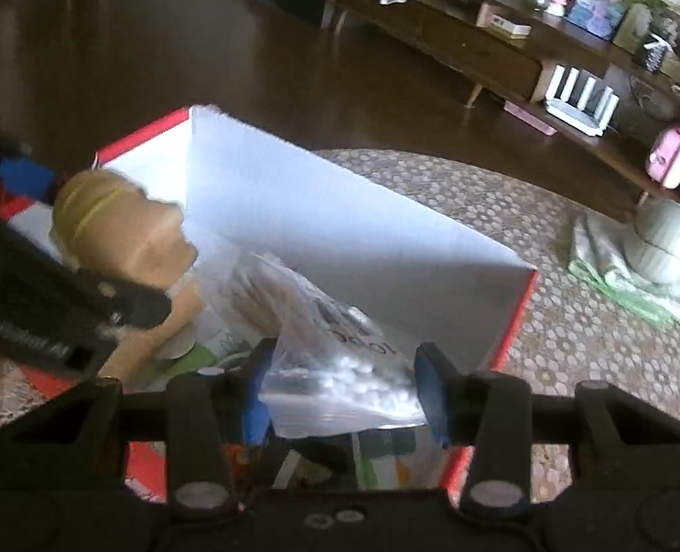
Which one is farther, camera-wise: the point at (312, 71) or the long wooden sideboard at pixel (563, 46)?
The point at (312, 71).
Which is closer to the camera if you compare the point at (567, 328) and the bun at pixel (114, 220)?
The bun at pixel (114, 220).
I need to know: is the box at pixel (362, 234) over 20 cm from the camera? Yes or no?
Yes.
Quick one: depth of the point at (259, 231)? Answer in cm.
39.2 cm.
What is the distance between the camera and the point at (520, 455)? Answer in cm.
6.7 cm.
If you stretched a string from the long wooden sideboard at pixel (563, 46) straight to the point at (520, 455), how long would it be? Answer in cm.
192.5 cm.
